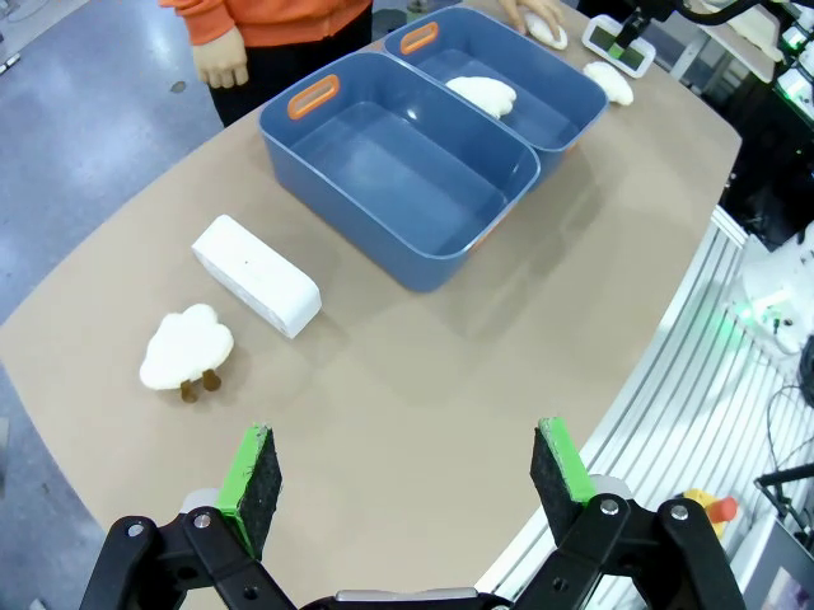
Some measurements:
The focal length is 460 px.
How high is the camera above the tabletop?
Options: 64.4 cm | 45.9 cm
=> 45.9 cm
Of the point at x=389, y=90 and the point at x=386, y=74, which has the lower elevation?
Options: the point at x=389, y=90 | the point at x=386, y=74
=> the point at x=389, y=90
